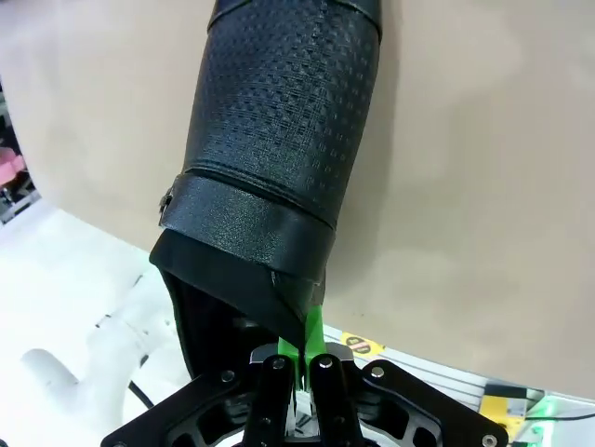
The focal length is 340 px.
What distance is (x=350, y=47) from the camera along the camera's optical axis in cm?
10.8

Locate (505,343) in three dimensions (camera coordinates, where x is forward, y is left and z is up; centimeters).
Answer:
(20.1, -15.0, -8.2)

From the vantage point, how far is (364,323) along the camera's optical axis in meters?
0.258

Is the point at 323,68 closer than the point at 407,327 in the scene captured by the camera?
Yes

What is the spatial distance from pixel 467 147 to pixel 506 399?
1.425 ft

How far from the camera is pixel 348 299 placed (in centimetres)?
25.0

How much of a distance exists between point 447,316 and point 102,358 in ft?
1.765

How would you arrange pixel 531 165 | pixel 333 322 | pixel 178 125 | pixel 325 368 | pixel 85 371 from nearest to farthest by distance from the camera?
pixel 325 368, pixel 531 165, pixel 178 125, pixel 333 322, pixel 85 371

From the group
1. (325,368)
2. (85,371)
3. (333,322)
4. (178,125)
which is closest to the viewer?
(325,368)

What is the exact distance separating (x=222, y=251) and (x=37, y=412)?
57.2 cm

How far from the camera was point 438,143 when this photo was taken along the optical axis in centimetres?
15.5

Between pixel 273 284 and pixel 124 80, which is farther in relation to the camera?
pixel 124 80

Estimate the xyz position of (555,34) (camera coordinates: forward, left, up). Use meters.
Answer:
(0.096, -0.111, 0.083)

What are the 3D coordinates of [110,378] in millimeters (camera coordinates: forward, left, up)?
(473, 318, -255)

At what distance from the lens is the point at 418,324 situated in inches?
9.08

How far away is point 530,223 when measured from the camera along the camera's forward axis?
150 millimetres

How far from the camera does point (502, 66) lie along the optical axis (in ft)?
0.387

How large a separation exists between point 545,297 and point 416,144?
0.126 m

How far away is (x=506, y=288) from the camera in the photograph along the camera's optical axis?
17.8 cm

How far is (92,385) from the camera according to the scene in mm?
443

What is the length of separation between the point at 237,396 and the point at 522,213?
0.522 ft

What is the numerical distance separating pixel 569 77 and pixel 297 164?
0.129 metres
